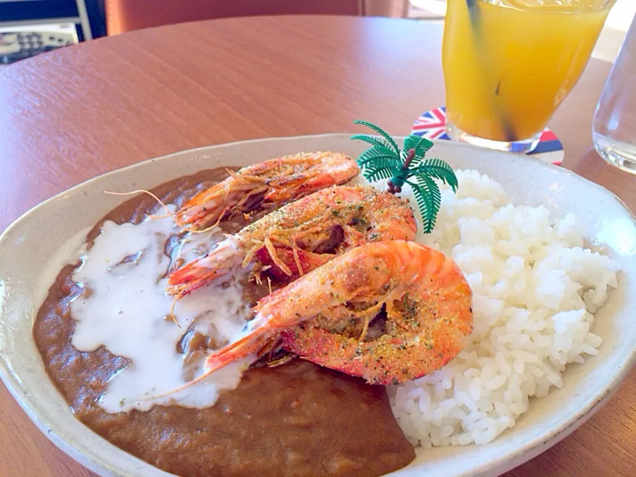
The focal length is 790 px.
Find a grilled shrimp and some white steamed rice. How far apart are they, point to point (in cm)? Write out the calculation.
Grilled shrimp: pixel (363, 296), depth ≈ 32.0 cm
White steamed rice: pixel (507, 314), depth ≈ 34.1 cm
Difference in the image plane ≈ 6.4 cm
Depth difference = 34.1 - 32.0 = 2.1 cm
Total distance = sqrt(difference in the image plane^2 + depth difference^2) = sqrt(6.4^2 + 2.1^2) = 6.7 cm
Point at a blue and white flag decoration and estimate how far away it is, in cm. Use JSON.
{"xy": [439, 131], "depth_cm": 47.2}
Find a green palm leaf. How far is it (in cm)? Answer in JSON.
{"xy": [407, 170], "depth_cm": 38.1}
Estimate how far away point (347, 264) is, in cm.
32.0
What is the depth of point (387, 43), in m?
0.592
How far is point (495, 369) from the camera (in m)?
0.324
